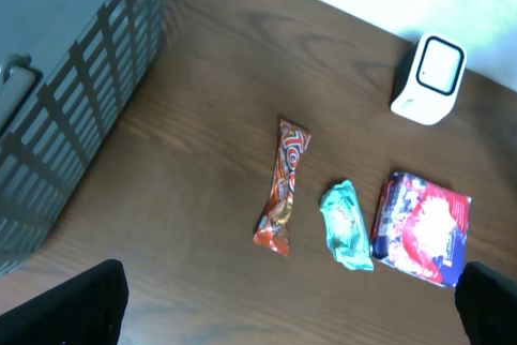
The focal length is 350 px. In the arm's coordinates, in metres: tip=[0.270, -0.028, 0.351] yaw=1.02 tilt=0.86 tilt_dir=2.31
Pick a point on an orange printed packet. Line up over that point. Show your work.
Orange printed packet: at (271, 236)
Where the gripper would land: (194, 285)
Gap right in the image ≈ 0.089 m
Gap up in the image ≈ 0.060 m
Image right, in the arm's axes = (cos(yaw), sin(yaw)) = (cos(1.02), sin(1.02)) = (0.523, 0.852)
Image up, in the arm's axes = (-sin(yaw), cos(yaw)) = (-0.852, 0.523)
Move = gap right × image right + gap up × image up = 0.089 × (0.523, 0.852) + 0.060 × (-0.852, 0.523) = (-0.005, 0.107) m
New position = tip + move = (0.270, -0.028) + (-0.005, 0.107) = (0.265, 0.079) m
Distance to move = √((-0.005)² + 0.107²) = 0.107 m
Already lined up (within 0.02 m)? 0.107 ≥ 0.02, so no
